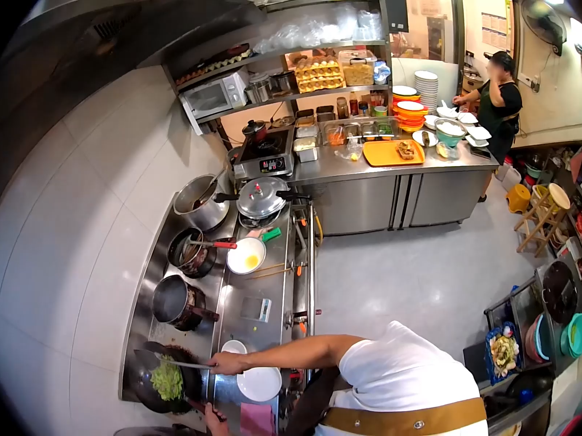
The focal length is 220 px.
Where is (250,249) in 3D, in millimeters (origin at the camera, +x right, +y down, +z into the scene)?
(-189, 146, 1031)

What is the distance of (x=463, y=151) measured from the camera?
114.3 centimetres

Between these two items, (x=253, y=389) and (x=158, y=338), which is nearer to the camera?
(x=253, y=389)

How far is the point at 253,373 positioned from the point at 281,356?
1.460 ft

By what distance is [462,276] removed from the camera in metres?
1.350

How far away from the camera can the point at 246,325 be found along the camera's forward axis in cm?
88.3

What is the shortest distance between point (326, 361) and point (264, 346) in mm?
497

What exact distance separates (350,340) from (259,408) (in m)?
0.623

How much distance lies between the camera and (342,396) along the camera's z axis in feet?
0.778

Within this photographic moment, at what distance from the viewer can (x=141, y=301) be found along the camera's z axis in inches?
35.55

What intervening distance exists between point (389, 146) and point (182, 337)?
1.579 m

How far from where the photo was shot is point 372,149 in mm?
1286

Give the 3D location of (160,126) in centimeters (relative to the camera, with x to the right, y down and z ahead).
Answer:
(-85.1, -59.1, 118.2)

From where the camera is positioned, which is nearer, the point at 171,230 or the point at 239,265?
the point at 239,265

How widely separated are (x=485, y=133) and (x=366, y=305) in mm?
1607

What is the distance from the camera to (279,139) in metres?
1.398

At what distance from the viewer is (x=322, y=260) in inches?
73.44

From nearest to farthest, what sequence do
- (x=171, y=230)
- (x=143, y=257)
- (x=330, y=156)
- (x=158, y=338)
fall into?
(x=158, y=338)
(x=143, y=257)
(x=171, y=230)
(x=330, y=156)

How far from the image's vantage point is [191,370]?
29.42 inches

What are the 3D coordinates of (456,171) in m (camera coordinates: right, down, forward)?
(1.122, -0.323, 1.191)

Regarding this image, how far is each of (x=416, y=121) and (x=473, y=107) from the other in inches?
81.05

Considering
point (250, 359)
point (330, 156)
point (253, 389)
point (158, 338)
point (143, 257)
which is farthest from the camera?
point (330, 156)

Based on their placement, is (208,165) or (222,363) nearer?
(222,363)
